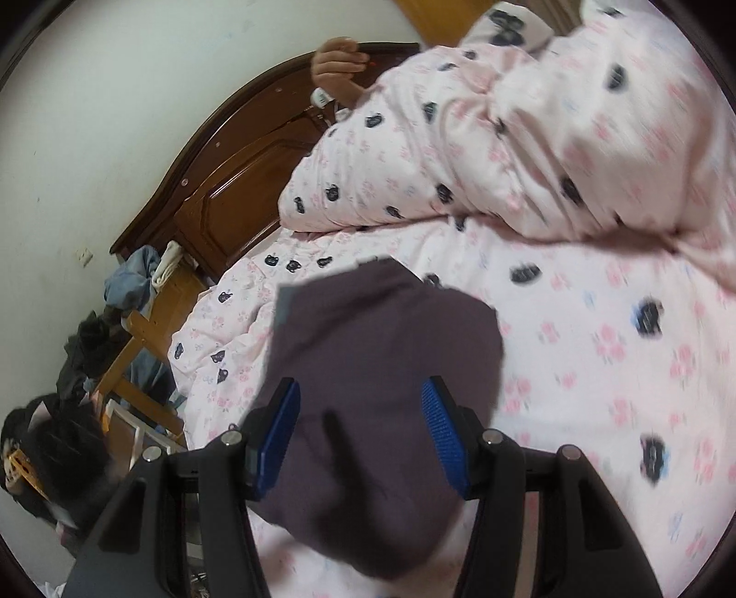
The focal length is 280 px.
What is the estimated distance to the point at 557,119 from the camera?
13.0cm

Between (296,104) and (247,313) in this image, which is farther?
(296,104)

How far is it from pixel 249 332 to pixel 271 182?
77.2 cm

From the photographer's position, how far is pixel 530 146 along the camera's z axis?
167mm

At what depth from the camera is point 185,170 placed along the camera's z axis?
2.861ft

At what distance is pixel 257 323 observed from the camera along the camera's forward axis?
17.25 inches

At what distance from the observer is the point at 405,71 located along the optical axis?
310mm

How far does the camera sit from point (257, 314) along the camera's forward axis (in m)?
0.473

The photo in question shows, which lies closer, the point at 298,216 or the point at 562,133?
the point at 562,133

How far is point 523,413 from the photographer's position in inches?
6.58

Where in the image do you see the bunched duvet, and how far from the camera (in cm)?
(529, 138), 16.4 cm

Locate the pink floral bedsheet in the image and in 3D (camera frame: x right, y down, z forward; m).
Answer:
[598, 345], at (0.181, 0.028, 0.158)

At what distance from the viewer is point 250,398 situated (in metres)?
0.307

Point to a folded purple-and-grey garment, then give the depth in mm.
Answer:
(382, 368), 165 mm

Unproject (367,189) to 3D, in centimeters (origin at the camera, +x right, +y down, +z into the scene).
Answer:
(0.9, -17.0, 37.5)

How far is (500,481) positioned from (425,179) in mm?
317

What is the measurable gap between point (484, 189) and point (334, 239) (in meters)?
0.323

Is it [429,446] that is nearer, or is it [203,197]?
[429,446]

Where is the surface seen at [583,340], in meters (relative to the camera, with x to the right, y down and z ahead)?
(0.173, 0.024, 0.170)

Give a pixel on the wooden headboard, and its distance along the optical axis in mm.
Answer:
[221,198], 934 mm

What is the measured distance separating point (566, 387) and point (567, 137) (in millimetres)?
177
